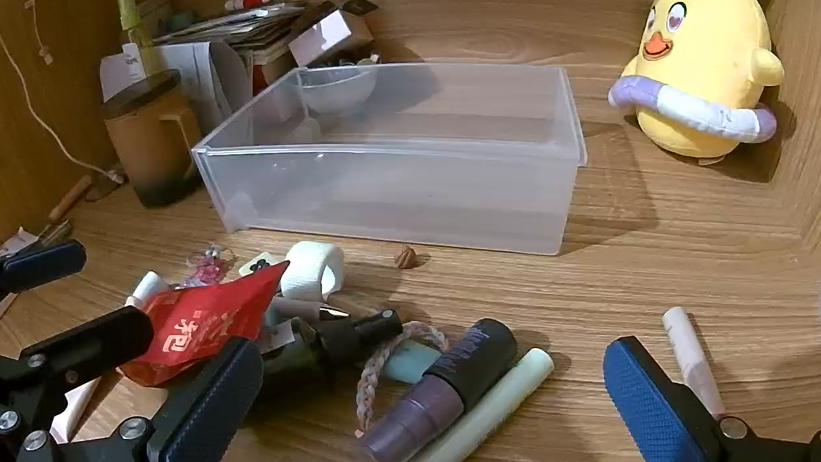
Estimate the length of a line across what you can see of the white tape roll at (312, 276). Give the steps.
Real size: about 3.3 cm
Edges: (309, 301), (316, 242)
Size in pixels = sqrt((316 - 309)^2 + (301 - 242)^2) = 59 px
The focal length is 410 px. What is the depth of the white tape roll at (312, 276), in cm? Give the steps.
Depth = focal length * real size / size in pixels = 410 * 3.3 / 59 = 22.9 cm
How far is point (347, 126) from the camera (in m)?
0.400
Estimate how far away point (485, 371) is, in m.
0.169
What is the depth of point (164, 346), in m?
0.175
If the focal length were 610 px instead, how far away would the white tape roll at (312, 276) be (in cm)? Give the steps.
Depth = focal length * real size / size in pixels = 610 * 3.3 / 59 = 34.1 cm
